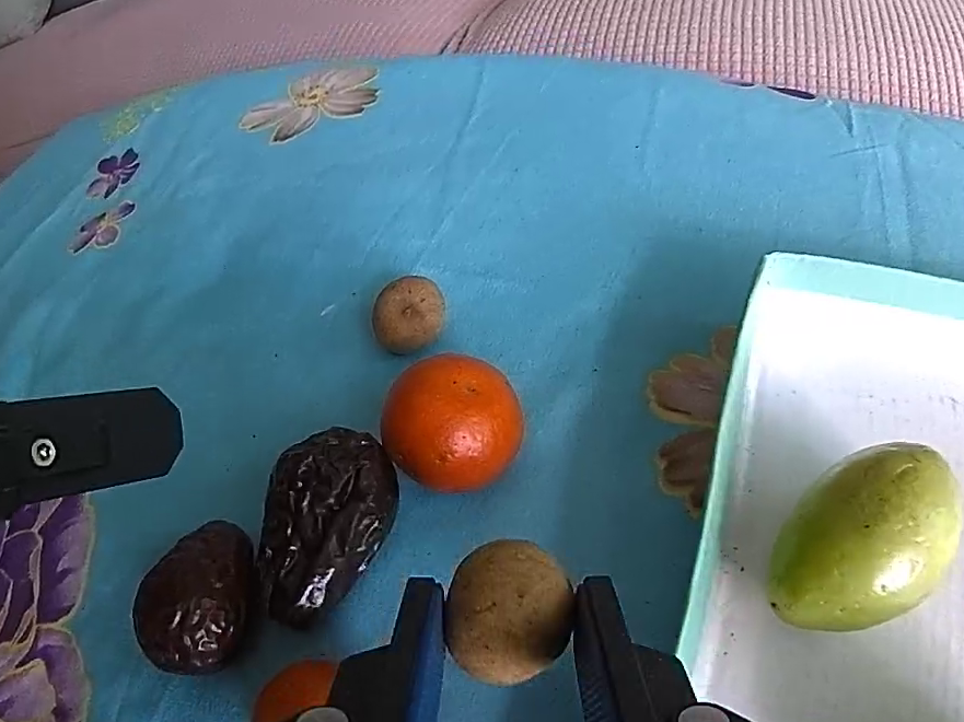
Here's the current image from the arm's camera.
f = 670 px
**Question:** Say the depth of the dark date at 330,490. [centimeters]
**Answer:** 16.6 cm from the camera.

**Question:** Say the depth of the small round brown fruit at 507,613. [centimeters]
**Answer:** 11.4 cm from the camera.

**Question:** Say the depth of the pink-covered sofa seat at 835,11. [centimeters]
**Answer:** 34.2 cm from the camera.

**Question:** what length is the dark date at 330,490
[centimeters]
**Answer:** 5.4 cm, roughly.

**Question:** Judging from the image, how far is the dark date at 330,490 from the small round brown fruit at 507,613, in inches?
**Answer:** I'd say 2.8 in.

